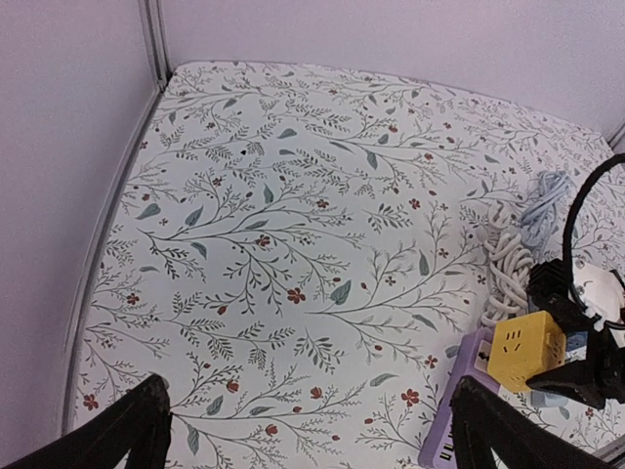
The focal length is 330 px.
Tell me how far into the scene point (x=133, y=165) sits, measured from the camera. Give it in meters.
0.420 meters
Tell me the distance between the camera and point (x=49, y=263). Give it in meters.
0.306 meters
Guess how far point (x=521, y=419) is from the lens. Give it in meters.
0.062 meters
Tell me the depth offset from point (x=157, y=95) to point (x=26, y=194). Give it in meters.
-0.288 meters
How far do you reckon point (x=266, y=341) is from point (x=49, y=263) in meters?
0.271 meters
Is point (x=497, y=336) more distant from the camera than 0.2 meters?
yes
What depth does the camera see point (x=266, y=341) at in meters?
0.320 meters
